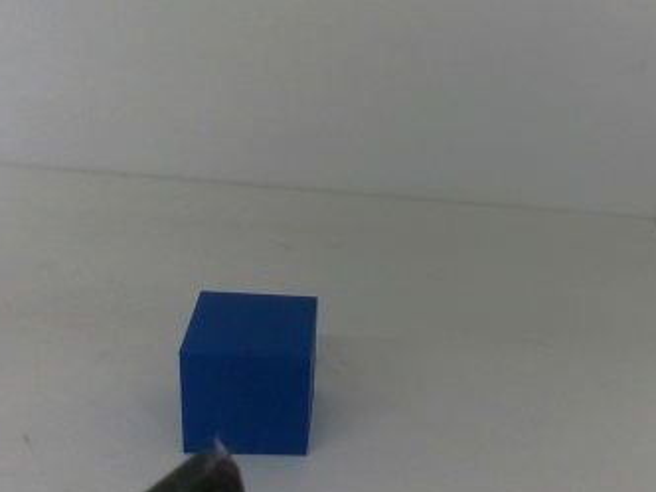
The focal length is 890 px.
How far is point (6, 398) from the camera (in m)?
0.395
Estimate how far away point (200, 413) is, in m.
0.371
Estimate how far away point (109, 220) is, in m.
0.573
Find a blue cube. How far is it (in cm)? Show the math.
Pixel: (247, 350)
Opposite edges: (243, 453), (250, 295)
Size in the image = √((250 - 243)² + (453 - 295)²) = 158 px
Physical size ≈ 7.0 cm
Distance from the camera = focal length · physical size / size in the image = 890 · 7.0 / 158 = 39.4 cm
